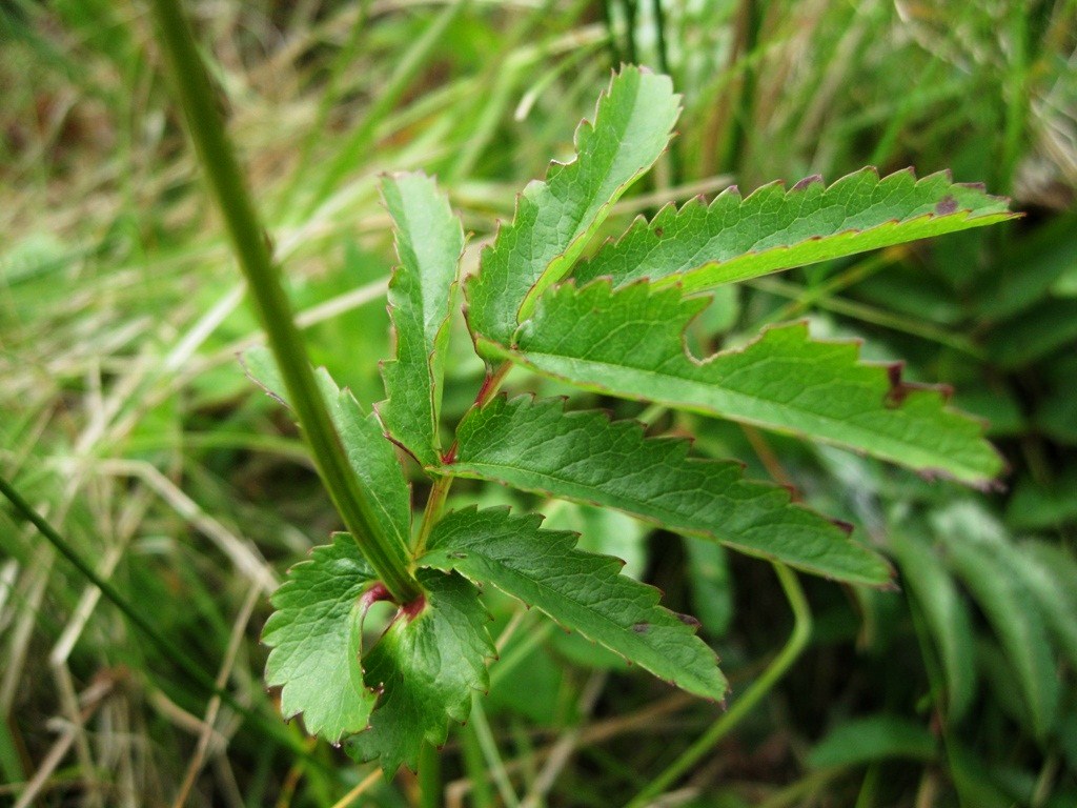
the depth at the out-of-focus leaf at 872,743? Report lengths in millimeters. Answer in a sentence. From the viewpoint of this photo, the out-of-focus leaf at 872,743 is 172 mm away.
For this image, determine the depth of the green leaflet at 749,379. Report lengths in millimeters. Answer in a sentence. In this image, the depth of the green leaflet at 749,379 is roughly 88 mm.
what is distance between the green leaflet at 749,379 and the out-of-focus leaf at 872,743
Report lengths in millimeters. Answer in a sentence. Going straight from the green leaflet at 749,379 to the out-of-focus leaf at 872,743 covers 104 mm.
